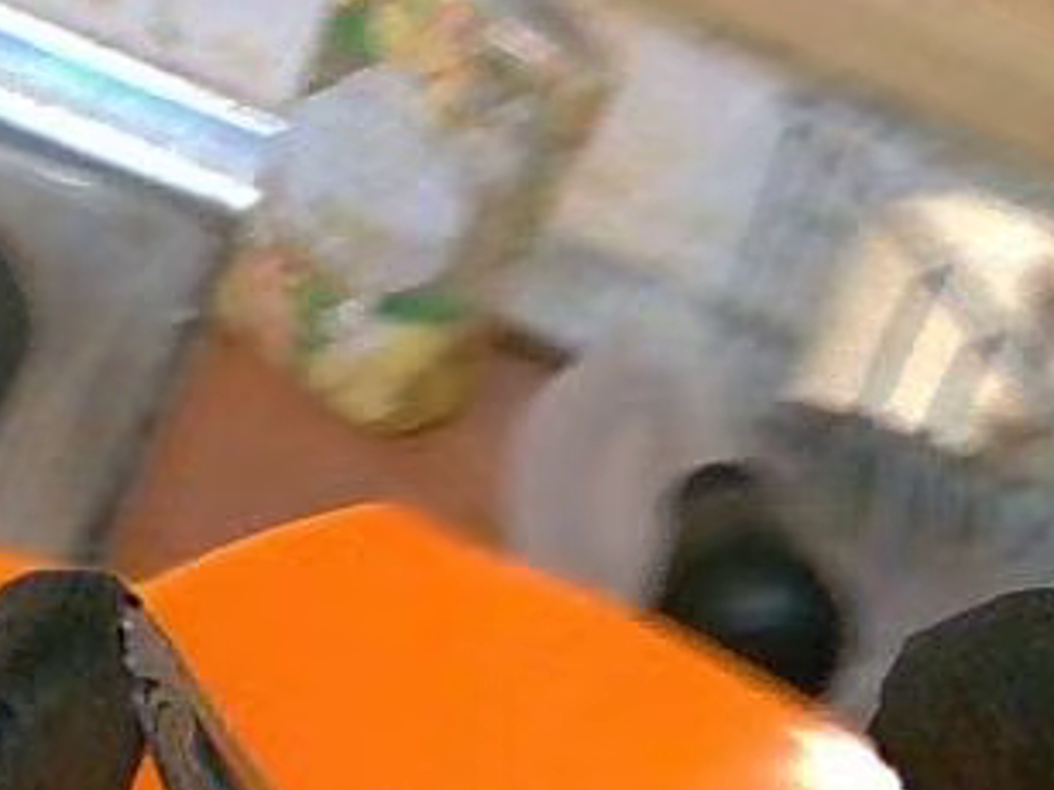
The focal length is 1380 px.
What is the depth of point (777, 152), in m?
0.501
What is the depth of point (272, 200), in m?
0.410
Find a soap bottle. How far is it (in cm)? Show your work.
Pixel: (444, 115)
Edge pixels: (330, 15), (588, 137)
Apparent size = √((588 − 330)² + (137 − 15)²) = 285 px
True size ≈ 8.0 cm
Depth = focal length × true size ÷ apparent size = 1380 × 8.0 ÷ 285 = 38.7 cm
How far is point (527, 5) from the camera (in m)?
0.370
